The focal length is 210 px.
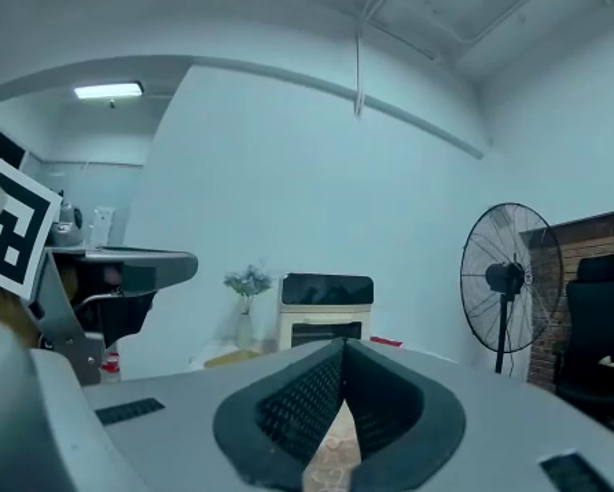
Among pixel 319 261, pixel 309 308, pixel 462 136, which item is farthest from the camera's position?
pixel 462 136

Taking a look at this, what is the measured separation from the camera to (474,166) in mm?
1306

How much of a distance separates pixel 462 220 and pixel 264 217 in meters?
1.293

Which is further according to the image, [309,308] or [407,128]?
[407,128]

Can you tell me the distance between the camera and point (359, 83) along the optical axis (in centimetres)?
107.3

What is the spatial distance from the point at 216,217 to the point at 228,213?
0.056 m

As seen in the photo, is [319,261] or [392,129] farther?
[392,129]

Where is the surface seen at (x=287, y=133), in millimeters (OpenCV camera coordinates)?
(-114, -572, 1001)

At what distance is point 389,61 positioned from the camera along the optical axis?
1.175 meters

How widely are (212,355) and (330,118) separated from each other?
4.103ft

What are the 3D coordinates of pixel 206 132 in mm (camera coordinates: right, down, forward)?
(-504, -539, 918)

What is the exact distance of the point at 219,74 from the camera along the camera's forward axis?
960 millimetres

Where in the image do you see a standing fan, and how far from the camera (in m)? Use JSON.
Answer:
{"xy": [510, 279], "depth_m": 0.730}

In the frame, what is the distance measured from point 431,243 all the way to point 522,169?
1.138 meters

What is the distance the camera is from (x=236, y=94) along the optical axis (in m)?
0.970

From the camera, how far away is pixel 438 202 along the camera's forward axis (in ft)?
3.789

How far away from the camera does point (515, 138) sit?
1081 mm

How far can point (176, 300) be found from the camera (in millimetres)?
807
